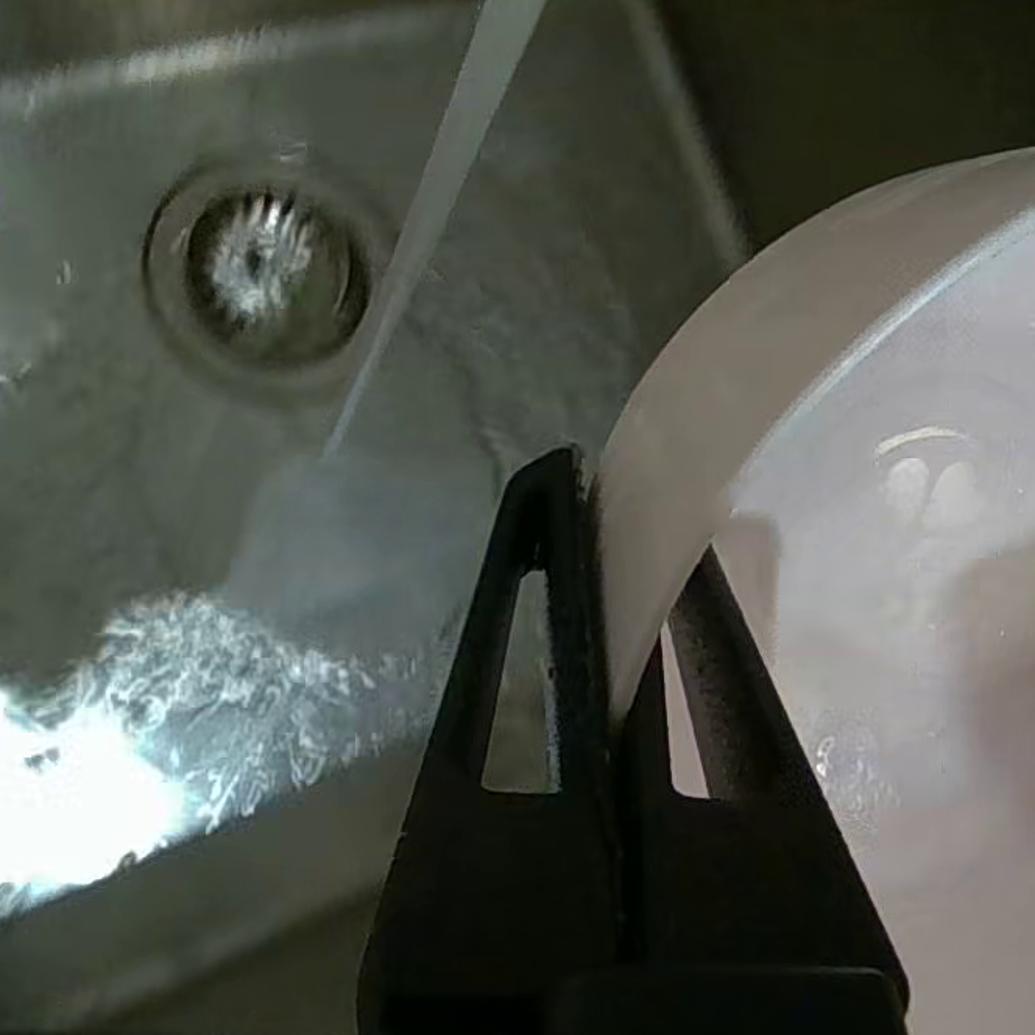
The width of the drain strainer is 10.1 cm.
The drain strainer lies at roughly 46.9 cm from the camera.
